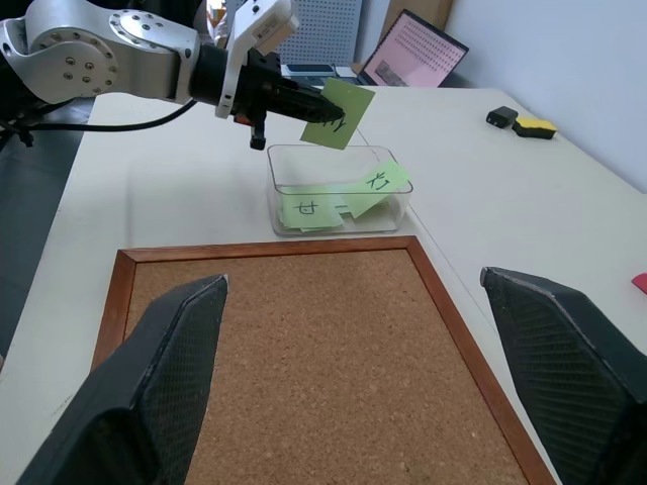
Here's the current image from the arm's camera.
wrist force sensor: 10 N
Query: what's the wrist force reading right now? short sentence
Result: The wrist force sensor reads 10 N.
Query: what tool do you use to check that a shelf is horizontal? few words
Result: A spirit level
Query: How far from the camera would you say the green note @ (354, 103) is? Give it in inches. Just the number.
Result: 15.4
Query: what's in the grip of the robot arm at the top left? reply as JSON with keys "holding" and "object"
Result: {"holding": true, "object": "green sticky note"}
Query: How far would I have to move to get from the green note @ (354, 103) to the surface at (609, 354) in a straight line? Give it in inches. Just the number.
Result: 14.3
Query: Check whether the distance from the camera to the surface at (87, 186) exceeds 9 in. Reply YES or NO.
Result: YES
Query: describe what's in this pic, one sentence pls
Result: A robot arm works at a white table with a wood-framed cork board, a clear container, green paper notes and a laptop in the background.
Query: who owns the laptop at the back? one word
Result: Unknown
